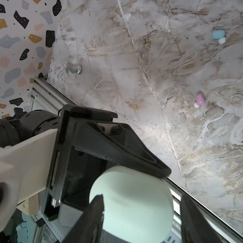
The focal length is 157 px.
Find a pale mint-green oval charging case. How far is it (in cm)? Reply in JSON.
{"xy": [134, 208], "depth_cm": 10.8}
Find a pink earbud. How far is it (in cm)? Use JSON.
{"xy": [199, 99], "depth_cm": 31.6}
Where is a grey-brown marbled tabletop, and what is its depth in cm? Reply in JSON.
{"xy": [236, 156], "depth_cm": 30.6}
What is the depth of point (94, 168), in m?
0.157
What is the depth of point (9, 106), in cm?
57.8
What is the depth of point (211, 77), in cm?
31.4
